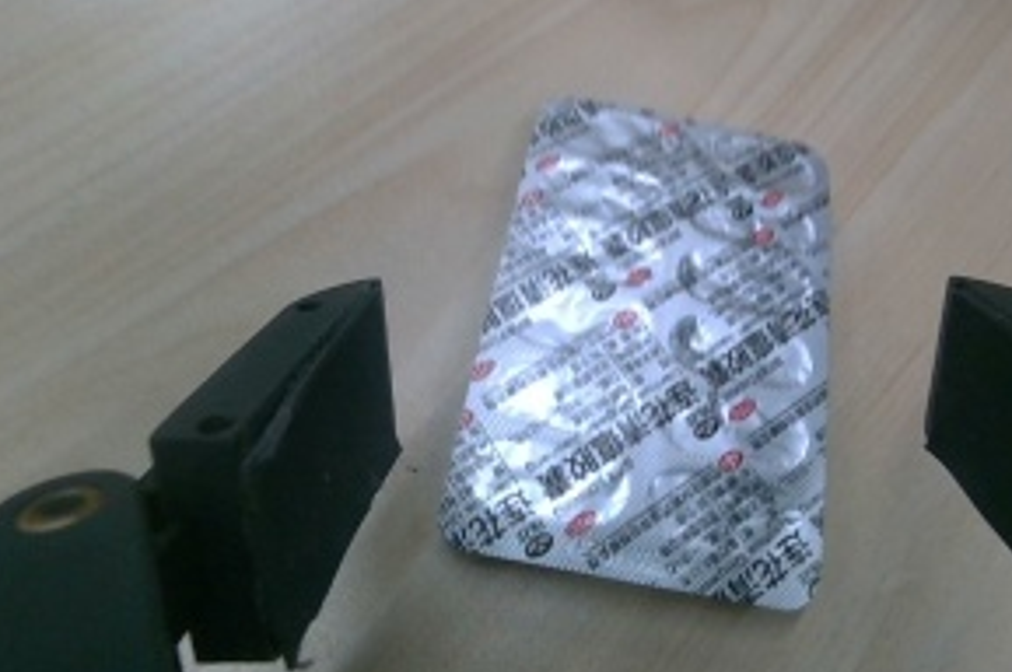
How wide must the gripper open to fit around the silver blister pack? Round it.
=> Approximately 6cm
